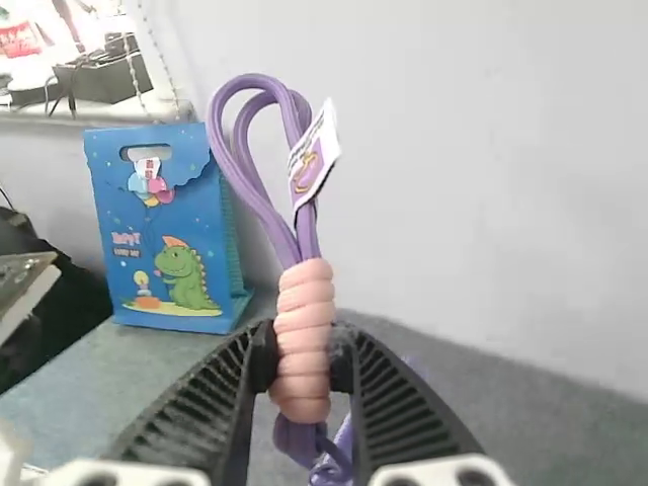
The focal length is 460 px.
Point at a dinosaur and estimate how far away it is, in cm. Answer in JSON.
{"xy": [184, 276], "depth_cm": 58.4}
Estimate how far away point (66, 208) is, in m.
0.83
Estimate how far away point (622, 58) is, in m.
0.33
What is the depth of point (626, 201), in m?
0.38
